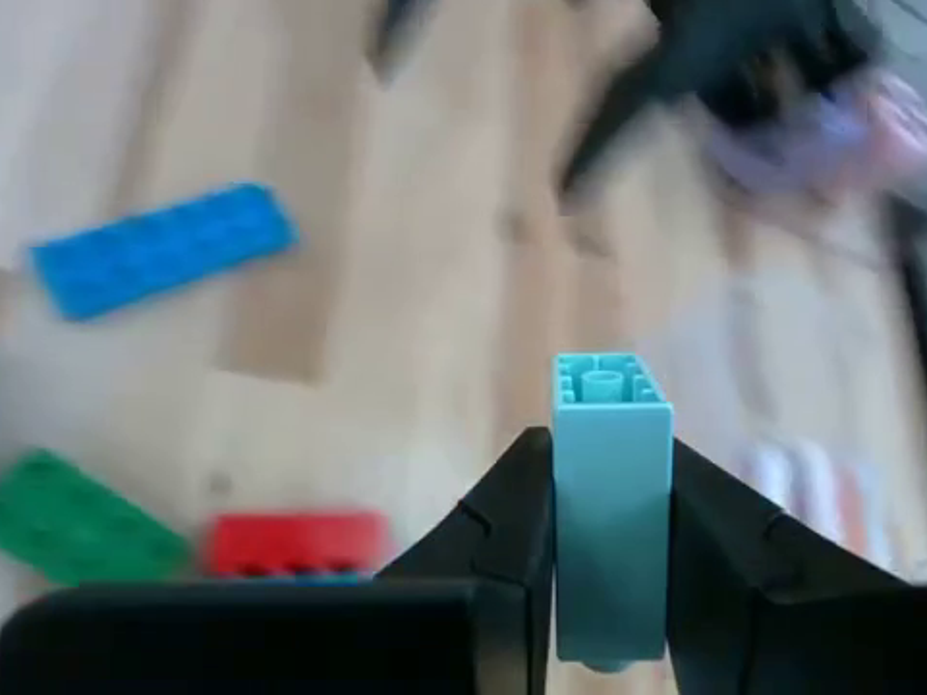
> Width across the small blue brick seen at (138, 257), please. Report lengths in mm.
33 millimetres
> distance camera the small blue brick seen at (138, 257)
Report lengths in mm.
258 millimetres
